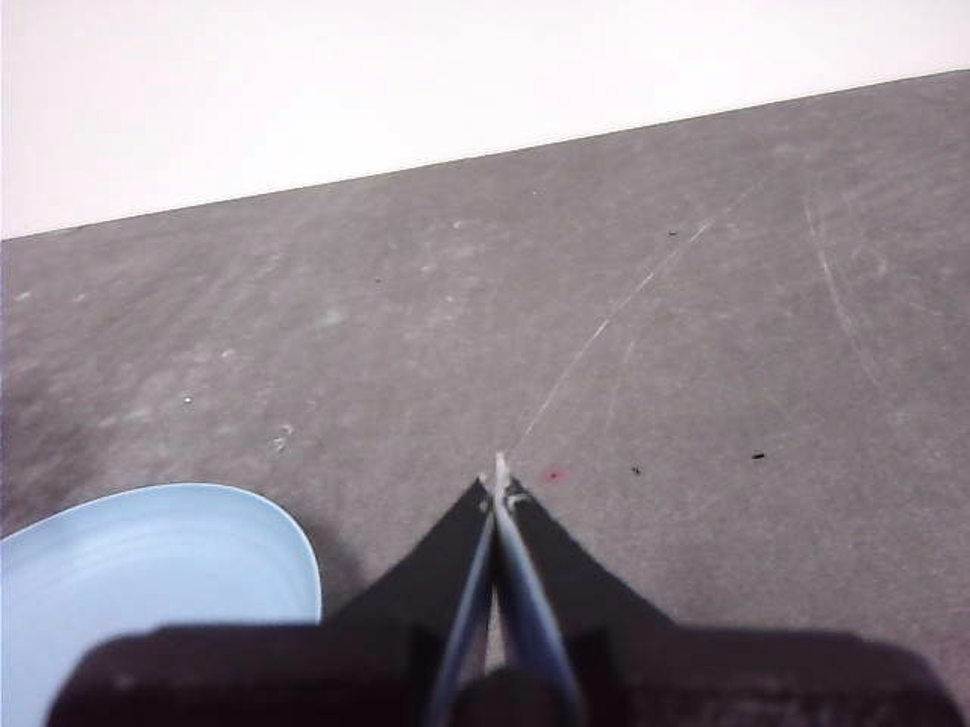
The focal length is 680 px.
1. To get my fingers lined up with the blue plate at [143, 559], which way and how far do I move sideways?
The lateral offset of the blue plate from the gripper fingertips is 159 millimetres left.
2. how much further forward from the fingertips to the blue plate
Projected onto the approach axis, the distance from the fingertips to the blue plate comes to 141 millimetres.
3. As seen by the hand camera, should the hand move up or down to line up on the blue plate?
Aiming the end effector at the blue plate requires, in the camera image, a move down.
